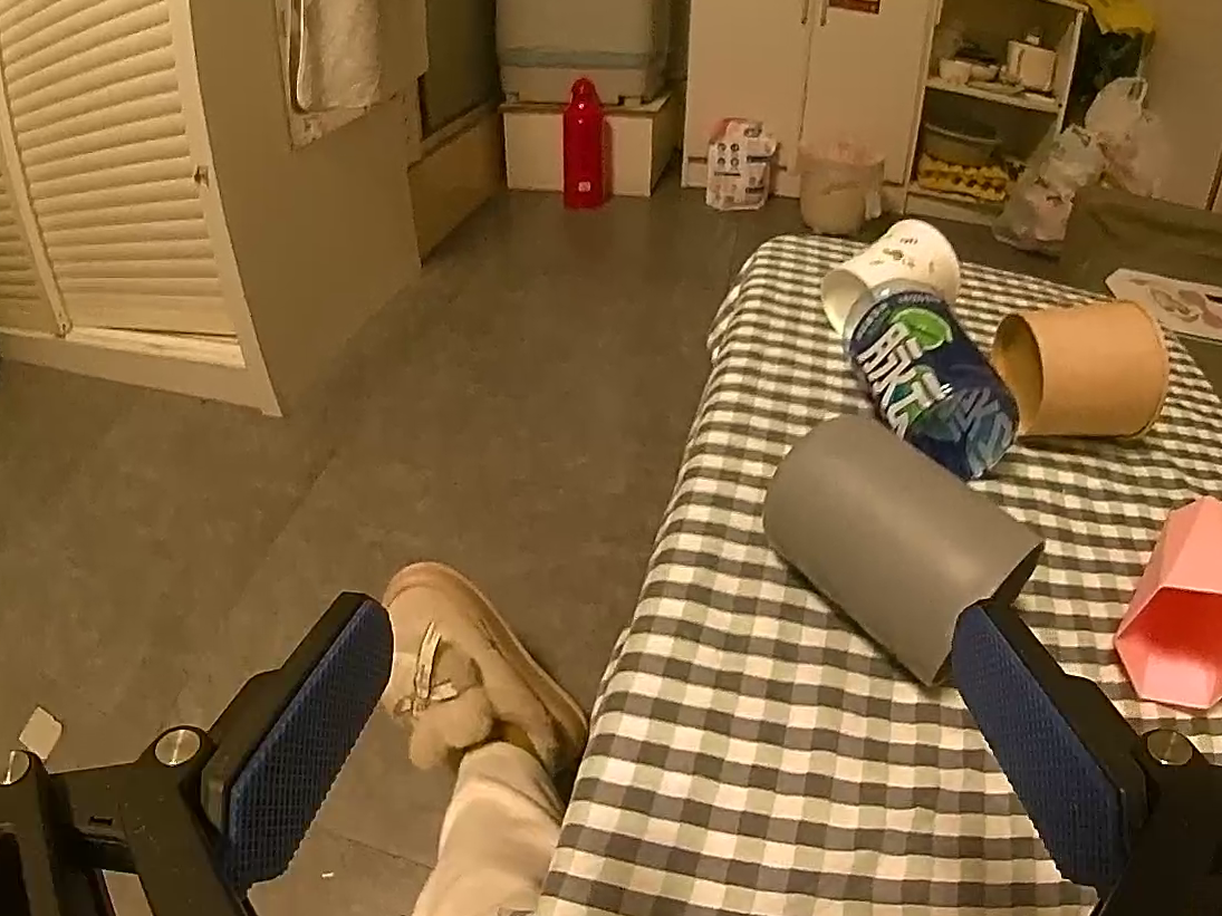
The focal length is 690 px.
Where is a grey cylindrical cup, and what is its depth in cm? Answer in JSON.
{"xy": [891, 537], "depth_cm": 23.4}
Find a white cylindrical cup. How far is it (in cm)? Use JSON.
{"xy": [908, 254], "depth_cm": 42.9}
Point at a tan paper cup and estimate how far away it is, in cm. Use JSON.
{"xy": [1083, 370], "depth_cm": 32.7}
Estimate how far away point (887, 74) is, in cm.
176.9
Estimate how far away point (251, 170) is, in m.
0.94
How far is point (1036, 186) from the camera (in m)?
1.81
